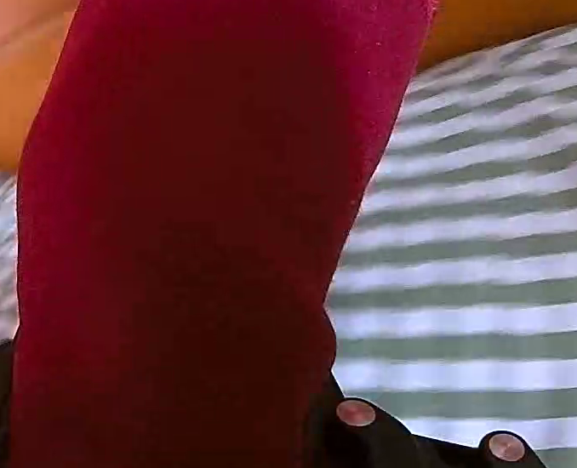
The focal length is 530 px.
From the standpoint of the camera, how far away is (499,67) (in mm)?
372

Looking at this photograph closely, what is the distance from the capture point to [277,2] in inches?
3.91

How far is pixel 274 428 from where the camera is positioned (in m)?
0.081

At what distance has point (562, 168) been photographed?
28.0 centimetres

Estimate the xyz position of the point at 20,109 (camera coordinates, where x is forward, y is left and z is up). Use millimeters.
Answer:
(493, 278, 132)

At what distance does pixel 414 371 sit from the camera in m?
0.235

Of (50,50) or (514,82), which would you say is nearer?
(514,82)

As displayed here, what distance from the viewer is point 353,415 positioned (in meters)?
0.087

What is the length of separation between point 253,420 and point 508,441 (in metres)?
0.046

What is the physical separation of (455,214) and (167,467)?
9.81 inches

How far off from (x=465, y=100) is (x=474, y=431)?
236mm

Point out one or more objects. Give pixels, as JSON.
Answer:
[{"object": "garment", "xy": [214, 171]}]

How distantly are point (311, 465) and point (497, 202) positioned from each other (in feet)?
0.783

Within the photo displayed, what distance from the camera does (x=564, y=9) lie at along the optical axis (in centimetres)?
34.1

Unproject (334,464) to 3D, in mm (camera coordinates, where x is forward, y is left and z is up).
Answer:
(84, -10, -39)

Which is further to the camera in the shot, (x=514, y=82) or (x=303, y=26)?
(x=514, y=82)

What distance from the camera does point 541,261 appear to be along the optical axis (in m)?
0.250

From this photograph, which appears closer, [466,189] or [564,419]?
[564,419]
